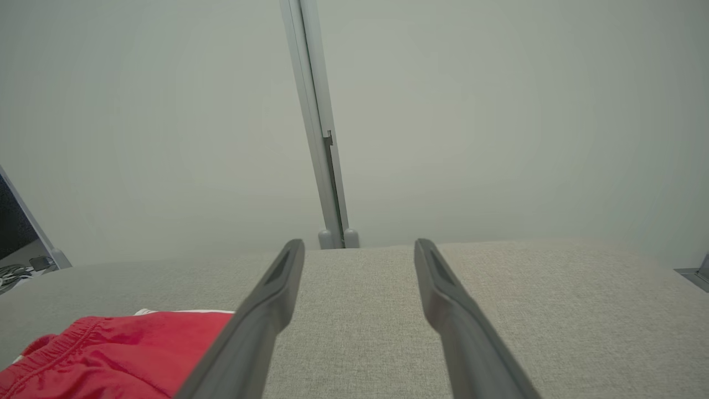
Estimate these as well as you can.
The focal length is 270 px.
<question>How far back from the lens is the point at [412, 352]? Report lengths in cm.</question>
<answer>~24.2 centimetres</answer>
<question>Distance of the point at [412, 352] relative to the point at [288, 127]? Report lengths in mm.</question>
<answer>~573 millimetres</answer>
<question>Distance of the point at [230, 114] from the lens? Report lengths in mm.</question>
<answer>~655 millimetres</answer>
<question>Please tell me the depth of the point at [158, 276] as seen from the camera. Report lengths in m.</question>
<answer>~0.424 metres</answer>
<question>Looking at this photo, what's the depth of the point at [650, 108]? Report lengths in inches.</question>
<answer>~20.9 inches</answer>
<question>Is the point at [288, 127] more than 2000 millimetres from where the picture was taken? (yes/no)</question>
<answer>No</answer>
